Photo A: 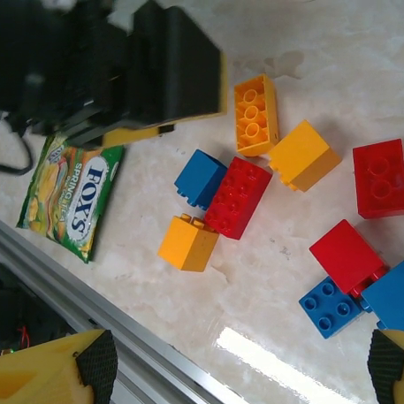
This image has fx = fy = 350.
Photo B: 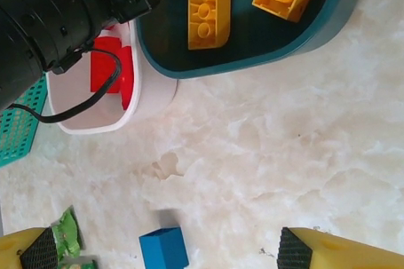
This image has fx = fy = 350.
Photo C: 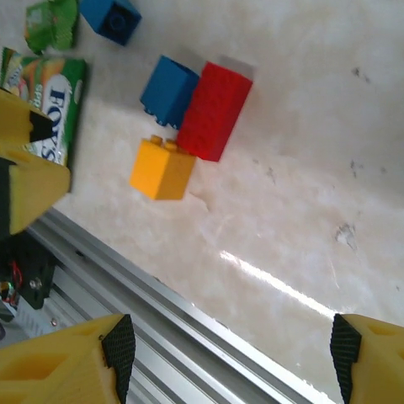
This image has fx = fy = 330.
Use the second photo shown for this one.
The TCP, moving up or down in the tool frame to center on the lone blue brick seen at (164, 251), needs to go 194 millimetres down.
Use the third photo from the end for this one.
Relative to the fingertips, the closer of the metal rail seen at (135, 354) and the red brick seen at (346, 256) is the red brick.
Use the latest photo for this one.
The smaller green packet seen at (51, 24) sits 387 millimetres from the gripper's fingertips.
